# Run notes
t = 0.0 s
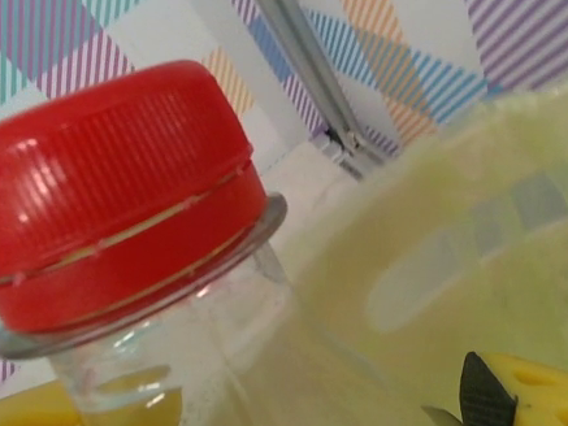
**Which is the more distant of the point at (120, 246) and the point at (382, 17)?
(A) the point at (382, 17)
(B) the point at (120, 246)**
A

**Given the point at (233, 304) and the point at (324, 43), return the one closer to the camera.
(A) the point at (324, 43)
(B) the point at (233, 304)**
B

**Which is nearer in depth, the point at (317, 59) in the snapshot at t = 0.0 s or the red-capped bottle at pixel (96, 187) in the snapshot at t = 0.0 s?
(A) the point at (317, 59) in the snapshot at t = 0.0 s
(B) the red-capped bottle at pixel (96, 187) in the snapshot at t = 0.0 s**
B

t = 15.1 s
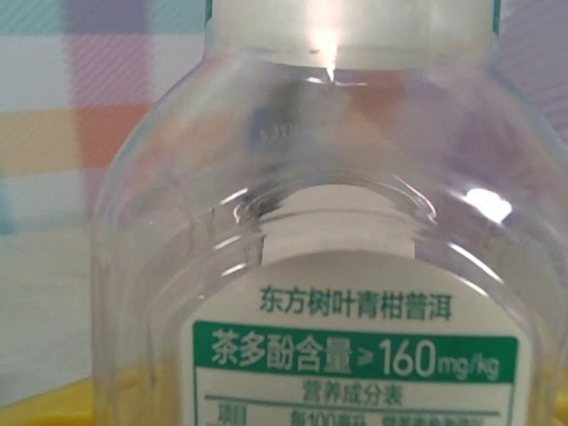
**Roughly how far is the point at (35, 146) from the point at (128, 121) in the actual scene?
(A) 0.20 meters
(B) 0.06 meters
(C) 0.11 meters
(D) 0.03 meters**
C

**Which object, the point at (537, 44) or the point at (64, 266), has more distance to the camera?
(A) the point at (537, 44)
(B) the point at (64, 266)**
B

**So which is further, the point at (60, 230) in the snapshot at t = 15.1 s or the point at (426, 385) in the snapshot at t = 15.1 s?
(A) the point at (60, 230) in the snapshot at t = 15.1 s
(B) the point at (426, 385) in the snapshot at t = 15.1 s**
A

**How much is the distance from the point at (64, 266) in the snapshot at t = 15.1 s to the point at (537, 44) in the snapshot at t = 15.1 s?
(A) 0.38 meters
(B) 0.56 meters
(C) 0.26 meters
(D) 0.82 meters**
B

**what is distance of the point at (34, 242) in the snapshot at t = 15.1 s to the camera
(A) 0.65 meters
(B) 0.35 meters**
A

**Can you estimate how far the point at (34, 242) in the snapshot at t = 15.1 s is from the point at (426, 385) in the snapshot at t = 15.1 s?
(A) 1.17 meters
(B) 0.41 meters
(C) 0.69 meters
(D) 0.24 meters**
C

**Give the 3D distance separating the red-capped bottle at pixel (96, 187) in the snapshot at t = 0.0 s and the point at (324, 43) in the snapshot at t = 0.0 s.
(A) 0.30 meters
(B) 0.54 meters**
B

